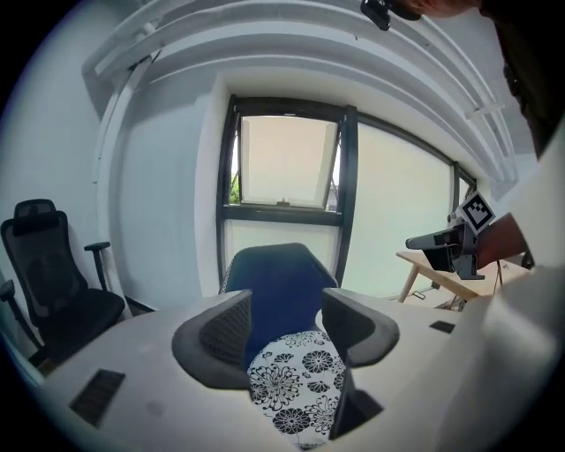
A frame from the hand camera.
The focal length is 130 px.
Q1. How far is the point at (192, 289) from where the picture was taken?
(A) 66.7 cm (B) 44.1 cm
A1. (A)

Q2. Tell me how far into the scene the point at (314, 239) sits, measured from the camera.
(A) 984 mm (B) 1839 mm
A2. (A)

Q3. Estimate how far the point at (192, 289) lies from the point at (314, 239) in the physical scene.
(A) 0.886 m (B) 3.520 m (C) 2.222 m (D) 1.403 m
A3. (A)

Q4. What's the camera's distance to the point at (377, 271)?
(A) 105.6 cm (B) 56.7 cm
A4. (A)

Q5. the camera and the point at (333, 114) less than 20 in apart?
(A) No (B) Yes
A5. (A)

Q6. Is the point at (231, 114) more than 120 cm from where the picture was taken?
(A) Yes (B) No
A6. (B)

